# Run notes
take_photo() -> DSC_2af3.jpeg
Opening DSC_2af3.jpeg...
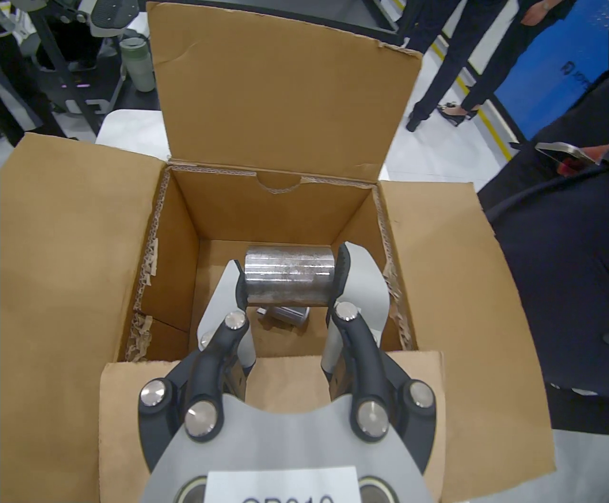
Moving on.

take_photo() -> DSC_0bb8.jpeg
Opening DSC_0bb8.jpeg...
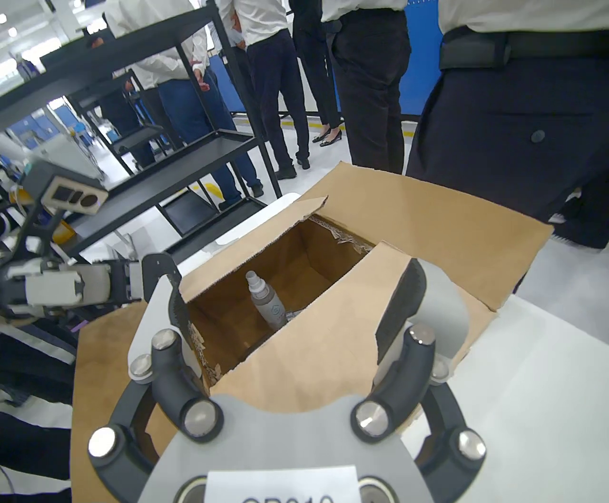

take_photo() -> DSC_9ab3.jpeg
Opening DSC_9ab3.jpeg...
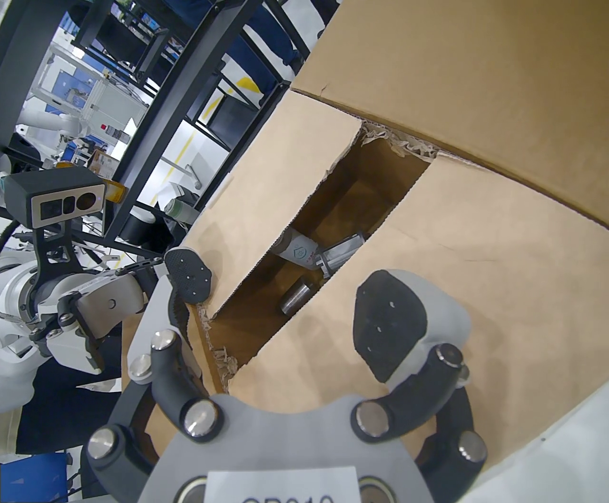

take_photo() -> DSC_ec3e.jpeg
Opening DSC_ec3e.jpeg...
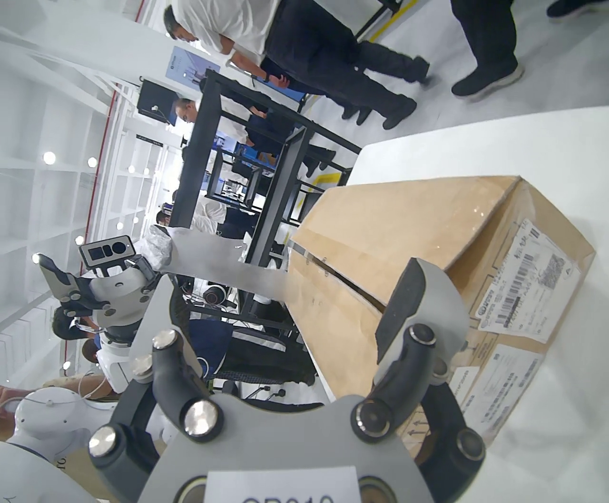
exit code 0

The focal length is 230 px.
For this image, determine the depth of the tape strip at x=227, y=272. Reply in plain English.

In this image, the depth of the tape strip at x=227, y=272 is roughly 30.6cm.

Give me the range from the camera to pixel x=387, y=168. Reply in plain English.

Relative to the camera, pixel x=387, y=168 sits at a depth of 53.8cm.

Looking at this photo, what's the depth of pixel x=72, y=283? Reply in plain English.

From where the picture was taken, pixel x=72, y=283 is about 23.7cm away.

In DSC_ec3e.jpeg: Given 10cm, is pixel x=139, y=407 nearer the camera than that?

Yes

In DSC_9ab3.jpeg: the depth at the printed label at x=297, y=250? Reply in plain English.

The z-distance from the camera to the printed label at x=297, y=250 is 26.2cm.

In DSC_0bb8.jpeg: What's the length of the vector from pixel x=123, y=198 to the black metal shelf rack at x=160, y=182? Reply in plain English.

The 3D distance between pixel x=123, y=198 and the black metal shelf rack at x=160, y=182 comes to 12.2cm.

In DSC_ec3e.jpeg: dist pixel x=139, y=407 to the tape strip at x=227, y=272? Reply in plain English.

The actual distance between pixel x=139, y=407 and the tape strip at x=227, y=272 is close to 24.4cm.

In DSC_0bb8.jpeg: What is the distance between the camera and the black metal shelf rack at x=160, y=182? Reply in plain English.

In camera coordinates, the black metal shelf rack at x=160, y=182 has a depth of 68.5cm.

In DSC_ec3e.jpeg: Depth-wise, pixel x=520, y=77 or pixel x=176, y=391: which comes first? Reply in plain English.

Of pixel x=520, y=77 and pixel x=176, y=391, the lower depth value goes to pixel x=176, y=391.

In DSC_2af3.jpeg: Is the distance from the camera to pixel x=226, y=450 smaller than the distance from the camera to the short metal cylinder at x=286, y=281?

Yes

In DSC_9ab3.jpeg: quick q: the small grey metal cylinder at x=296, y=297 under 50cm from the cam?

Yes

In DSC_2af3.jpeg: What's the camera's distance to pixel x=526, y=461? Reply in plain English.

The estimated depth of pixel x=526, y=461 from the camera is 15.9cm.

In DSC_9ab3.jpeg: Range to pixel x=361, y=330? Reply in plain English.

The camera is separated from pixel x=361, y=330 by 9.3cm.

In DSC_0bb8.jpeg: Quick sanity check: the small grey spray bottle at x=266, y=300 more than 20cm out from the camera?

Yes

